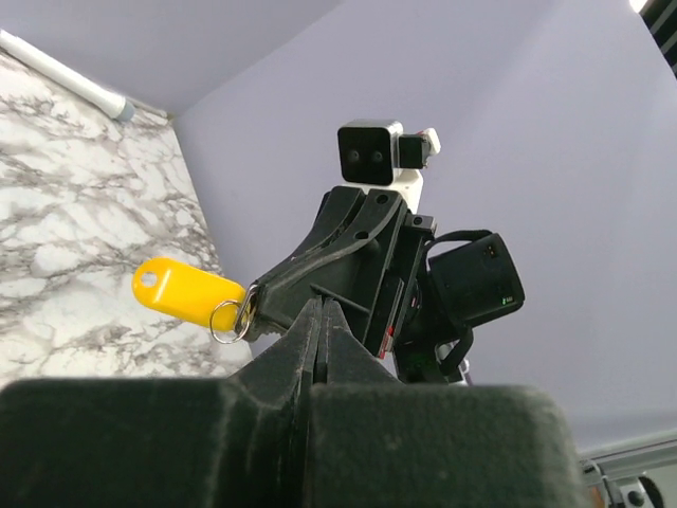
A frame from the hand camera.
Prompt: What's the depth of the spot at pixel <147, 65> in this frame? (Unit: cm)
Response: about 85.8 centimetres

Prompt: the spot at pixel <211, 48> further from lens than the spot at pixel <623, 313>
Response: yes

Prompt: Any idea how far the spot at pixel <78, 188> is from the spot at pixel <211, 48>? (Unit: cm)
Response: about 41.8 centimetres

Prompt: Quick one: depth of the spot at pixel <641, 80>? (Unit: cm)
Response: about 71.1 centimetres

Prompt: Please estimate how far the spot at pixel <641, 80> lies from the spot at pixel <147, 65>. (Unit: cm)
Response: about 94.3 centimetres

